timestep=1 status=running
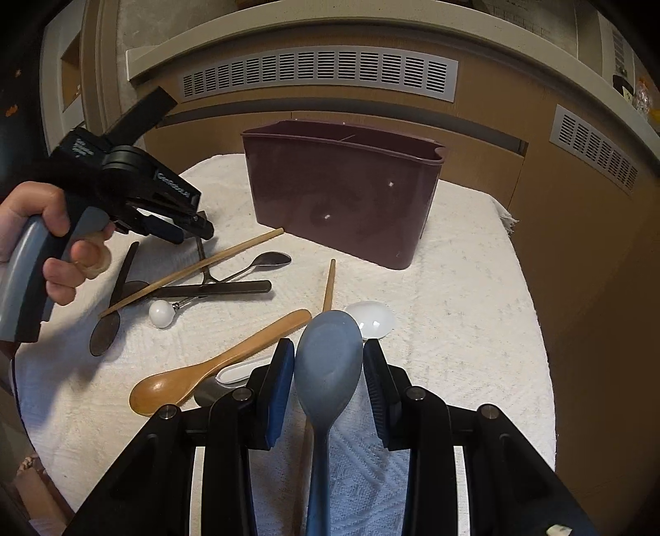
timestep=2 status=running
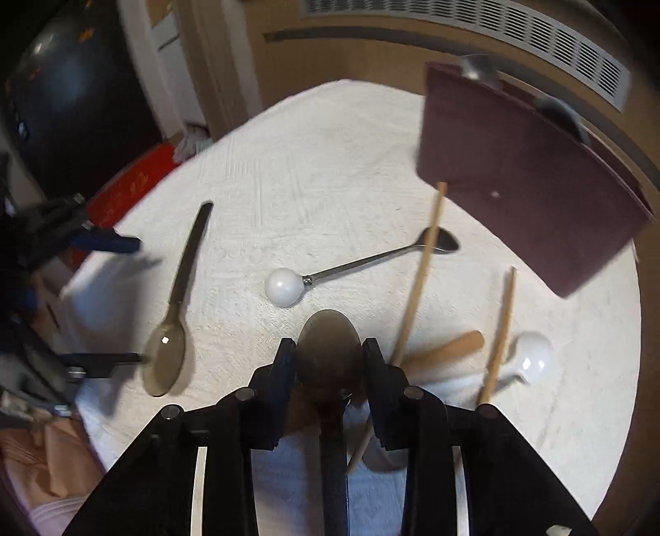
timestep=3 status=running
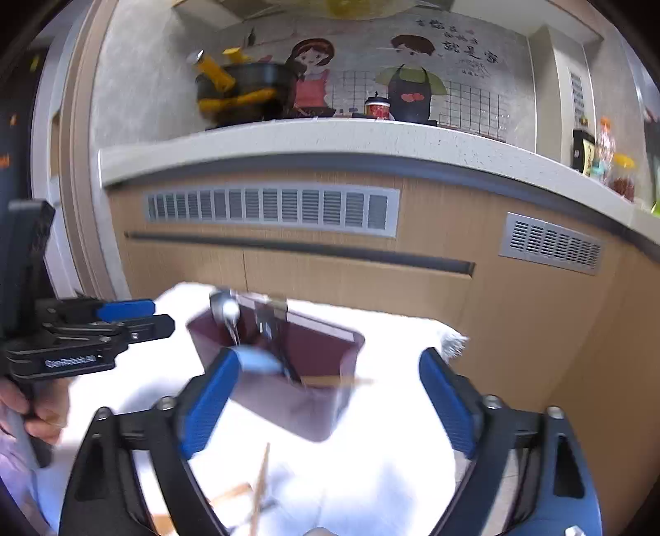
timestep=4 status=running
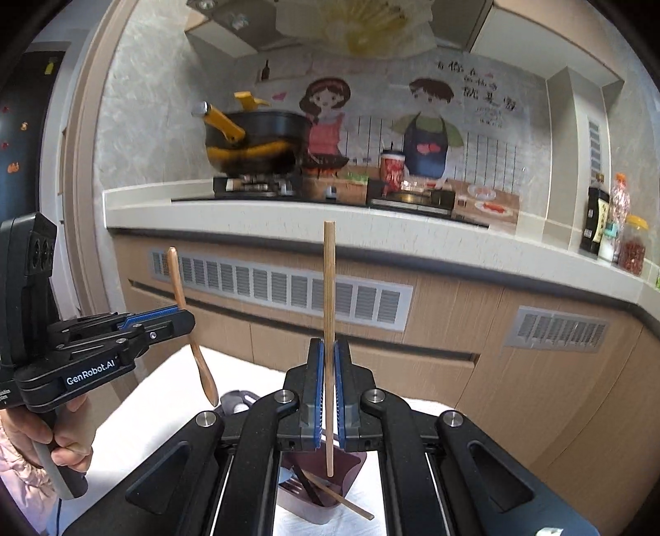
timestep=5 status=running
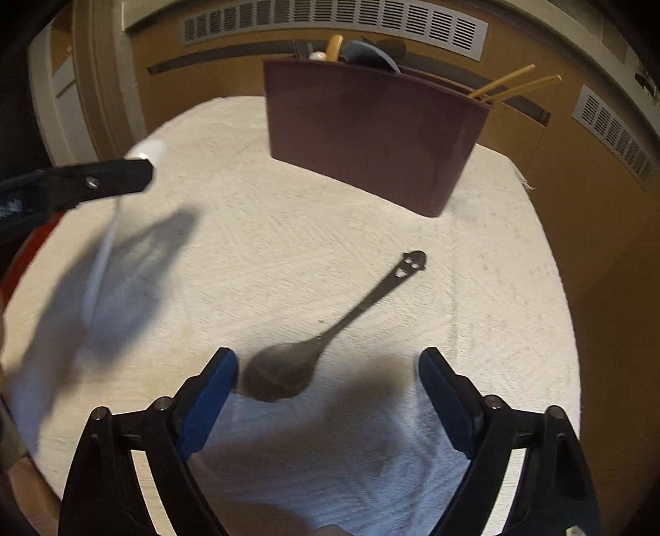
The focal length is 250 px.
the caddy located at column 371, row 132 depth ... 0.16 metres
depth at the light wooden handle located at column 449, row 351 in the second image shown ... 0.12 metres
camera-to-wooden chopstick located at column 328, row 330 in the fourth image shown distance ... 0.12 metres
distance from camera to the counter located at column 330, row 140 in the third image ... 0.34 metres
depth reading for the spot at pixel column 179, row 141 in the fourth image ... 0.70 metres
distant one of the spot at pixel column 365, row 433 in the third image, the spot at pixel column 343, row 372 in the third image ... the spot at pixel column 365, row 433 in the third image
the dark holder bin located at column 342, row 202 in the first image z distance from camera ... 0.20 metres
